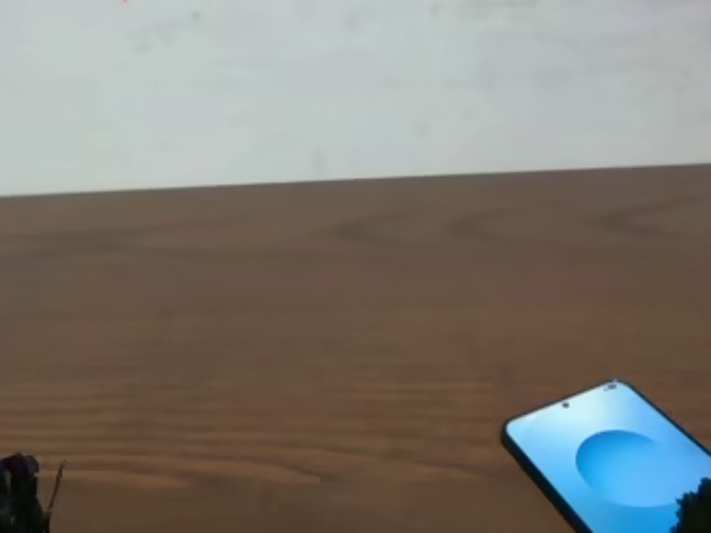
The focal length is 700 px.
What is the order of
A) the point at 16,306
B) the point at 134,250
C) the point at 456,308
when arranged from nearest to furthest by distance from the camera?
the point at 456,308
the point at 16,306
the point at 134,250

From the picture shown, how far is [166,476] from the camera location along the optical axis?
12.88 inches

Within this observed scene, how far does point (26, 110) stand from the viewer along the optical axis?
0.595m

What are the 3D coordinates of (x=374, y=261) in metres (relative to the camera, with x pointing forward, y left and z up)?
(0.490, -0.014, 0.004)

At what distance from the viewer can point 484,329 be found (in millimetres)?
413

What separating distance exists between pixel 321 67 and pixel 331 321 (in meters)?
0.242

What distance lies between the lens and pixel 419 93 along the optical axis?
0.581 m

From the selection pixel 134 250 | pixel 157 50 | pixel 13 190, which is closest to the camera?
pixel 134 250

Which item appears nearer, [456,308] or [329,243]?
[456,308]

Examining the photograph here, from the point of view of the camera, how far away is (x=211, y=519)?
30.4 centimetres

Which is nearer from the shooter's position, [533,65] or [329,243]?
[329,243]

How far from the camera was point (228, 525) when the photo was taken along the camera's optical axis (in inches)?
11.80

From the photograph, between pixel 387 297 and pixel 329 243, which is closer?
pixel 387 297

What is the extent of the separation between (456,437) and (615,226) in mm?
254

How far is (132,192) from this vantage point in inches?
24.72

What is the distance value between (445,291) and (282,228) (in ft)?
0.505

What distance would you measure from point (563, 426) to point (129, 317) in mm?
275

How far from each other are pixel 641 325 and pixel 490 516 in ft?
0.562

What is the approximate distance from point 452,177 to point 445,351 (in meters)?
0.252

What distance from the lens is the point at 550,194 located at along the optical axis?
57.0cm

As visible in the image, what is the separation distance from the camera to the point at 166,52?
569mm

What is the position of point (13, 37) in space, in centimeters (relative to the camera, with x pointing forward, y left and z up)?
(56.5, 27.6, 18.5)

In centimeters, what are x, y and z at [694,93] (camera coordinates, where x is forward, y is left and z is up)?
(57.9, -28.2, 14.4)
